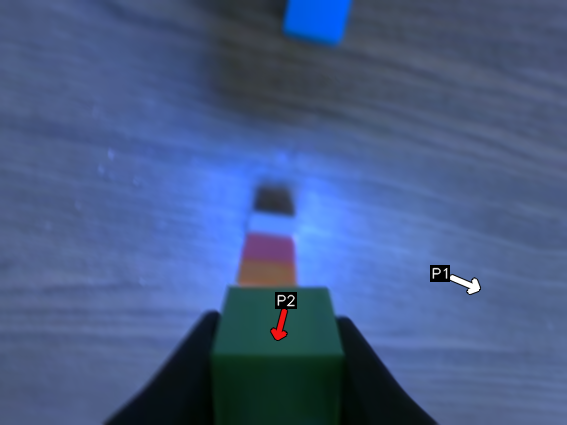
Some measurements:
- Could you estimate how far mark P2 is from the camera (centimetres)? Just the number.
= 7.8
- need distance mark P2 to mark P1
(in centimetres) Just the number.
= 20.4
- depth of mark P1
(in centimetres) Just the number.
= 24.0
